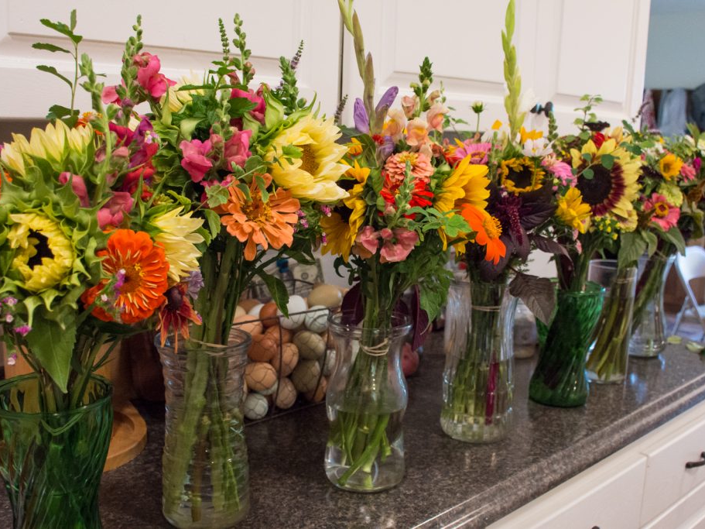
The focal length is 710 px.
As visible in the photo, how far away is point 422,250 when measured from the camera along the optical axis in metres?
0.81

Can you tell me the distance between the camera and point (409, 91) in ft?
3.94

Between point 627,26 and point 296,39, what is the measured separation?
0.98 meters

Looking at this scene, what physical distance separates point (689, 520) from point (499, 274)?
2.61 feet

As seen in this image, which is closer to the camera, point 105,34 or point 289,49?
point 105,34

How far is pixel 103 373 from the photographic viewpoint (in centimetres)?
107

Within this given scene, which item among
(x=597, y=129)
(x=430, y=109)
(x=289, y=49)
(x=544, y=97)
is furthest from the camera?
(x=544, y=97)

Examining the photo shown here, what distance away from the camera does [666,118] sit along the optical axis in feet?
19.4

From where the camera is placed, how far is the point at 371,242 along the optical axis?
757mm

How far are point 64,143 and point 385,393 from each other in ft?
1.64

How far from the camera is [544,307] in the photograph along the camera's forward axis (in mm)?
1027

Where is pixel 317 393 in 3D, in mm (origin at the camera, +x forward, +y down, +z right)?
(1179, 215, -58)

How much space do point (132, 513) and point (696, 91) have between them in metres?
6.17

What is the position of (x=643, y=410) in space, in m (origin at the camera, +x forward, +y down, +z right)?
(1.23, 0.25, 0.51)

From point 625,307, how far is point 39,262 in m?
1.12

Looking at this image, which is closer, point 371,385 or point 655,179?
point 371,385

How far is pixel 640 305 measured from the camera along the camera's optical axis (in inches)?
58.6

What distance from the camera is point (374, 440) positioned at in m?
0.88

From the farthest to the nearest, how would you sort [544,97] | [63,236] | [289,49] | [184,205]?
[544,97], [289,49], [184,205], [63,236]

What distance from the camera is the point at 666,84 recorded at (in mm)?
6124

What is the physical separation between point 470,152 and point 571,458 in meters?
0.48

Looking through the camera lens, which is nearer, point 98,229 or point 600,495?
point 98,229

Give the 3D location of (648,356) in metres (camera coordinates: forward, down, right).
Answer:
(1.51, 0.20, 0.64)
